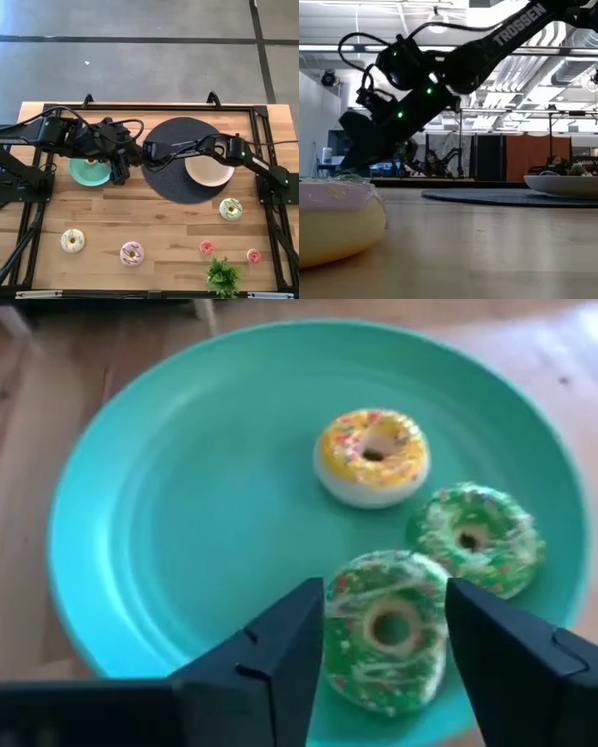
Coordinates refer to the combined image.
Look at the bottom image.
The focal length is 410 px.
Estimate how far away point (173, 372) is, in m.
0.187
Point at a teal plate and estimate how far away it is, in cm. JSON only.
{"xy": [185, 512], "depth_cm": 16.8}
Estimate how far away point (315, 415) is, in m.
0.200
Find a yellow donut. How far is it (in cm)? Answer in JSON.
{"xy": [371, 456], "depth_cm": 17.1}
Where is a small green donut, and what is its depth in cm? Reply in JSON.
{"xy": [386, 625], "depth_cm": 12.6}
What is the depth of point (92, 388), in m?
0.216
